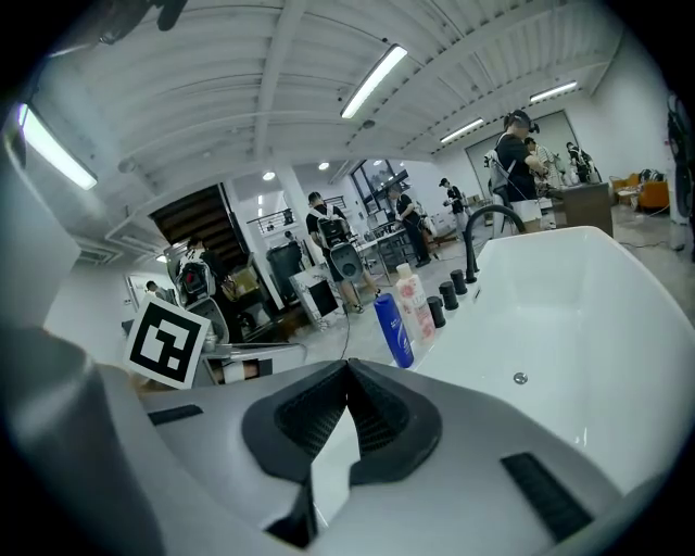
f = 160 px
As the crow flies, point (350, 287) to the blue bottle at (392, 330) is 185 centimetres.
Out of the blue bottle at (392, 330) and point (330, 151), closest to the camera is the blue bottle at (392, 330).
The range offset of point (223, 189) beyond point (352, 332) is 42 centimetres.
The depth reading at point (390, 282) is 257 centimetres.
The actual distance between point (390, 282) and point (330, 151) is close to 269 centimetres.
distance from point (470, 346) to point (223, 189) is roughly 340 centimetres
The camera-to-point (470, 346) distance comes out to 32 centimetres.
